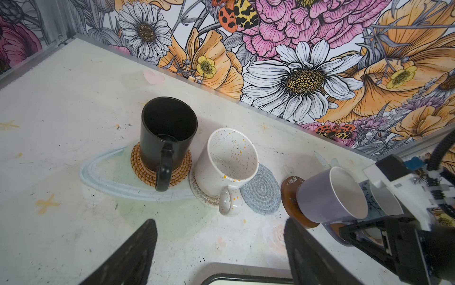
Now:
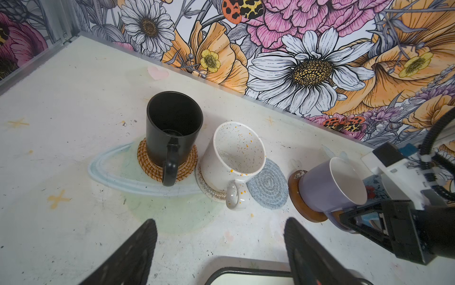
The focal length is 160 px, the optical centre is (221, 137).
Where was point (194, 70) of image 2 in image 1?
[190, 76]
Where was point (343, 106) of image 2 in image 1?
[334, 114]
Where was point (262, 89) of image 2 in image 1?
[257, 96]
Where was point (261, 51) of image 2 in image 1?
[256, 59]
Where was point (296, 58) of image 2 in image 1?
[290, 67]
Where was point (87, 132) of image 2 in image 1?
[80, 135]
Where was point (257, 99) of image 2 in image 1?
[252, 105]
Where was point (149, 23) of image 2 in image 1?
[146, 28]
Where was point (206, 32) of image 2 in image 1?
[203, 39]
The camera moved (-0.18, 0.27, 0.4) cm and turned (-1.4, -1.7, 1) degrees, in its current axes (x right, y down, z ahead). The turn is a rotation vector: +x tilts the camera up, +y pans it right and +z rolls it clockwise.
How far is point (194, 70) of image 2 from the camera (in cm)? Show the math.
Match in image 1: (190, 76)
Lens distortion: small, but non-square pixels can throw off triangulation
Estimated depth ≈ 48.5 cm
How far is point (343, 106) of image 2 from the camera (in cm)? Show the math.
Match in image 1: (334, 114)
Lens distortion: small
With the camera's turn undone = (334, 114) rotated by (1.4, 1.7, -1) degrees = (341, 107)
Disparity in x = 341 − 343 = -2 px, too small to triangulate
Estimated depth ≈ 53.6 cm
